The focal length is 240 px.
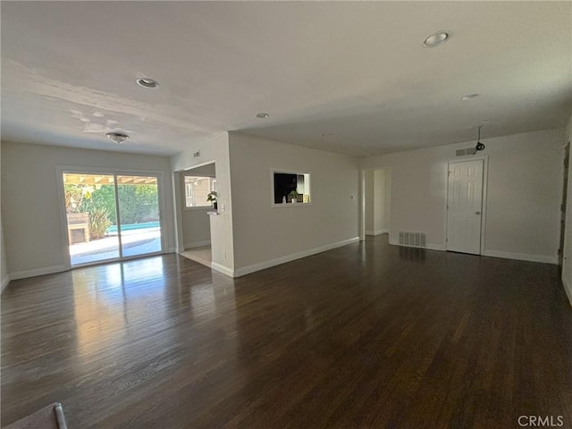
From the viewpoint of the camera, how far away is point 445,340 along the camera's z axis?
237 centimetres

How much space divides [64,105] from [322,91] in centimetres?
317

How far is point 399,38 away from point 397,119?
2.16m

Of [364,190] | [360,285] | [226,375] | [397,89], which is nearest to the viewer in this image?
[226,375]

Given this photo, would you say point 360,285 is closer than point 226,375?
No

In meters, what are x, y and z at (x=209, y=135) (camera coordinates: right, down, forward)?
(-1.46, -1.51, 4.49)

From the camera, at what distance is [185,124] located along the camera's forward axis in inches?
150

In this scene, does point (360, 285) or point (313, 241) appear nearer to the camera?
point (360, 285)

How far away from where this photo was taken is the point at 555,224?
464 cm

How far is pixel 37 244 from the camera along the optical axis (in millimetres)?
4848

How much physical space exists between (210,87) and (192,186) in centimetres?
507

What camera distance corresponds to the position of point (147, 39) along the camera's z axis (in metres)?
1.76

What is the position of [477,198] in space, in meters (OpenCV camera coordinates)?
(4.45, -0.36, 5.47)

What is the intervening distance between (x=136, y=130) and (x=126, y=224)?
2904 millimetres

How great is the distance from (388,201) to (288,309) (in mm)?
7204

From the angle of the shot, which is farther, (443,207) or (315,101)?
(443,207)

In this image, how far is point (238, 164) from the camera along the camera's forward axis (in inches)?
173

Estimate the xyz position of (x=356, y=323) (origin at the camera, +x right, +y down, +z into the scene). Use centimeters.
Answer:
(81, 126, 271)

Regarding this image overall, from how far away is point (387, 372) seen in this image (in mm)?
1959

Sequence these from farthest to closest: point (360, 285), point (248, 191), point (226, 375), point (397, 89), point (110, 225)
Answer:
point (110, 225) → point (248, 191) → point (360, 285) → point (397, 89) → point (226, 375)

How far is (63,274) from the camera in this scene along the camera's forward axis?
16.0 feet

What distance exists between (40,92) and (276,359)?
3693mm

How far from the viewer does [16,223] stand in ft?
15.2
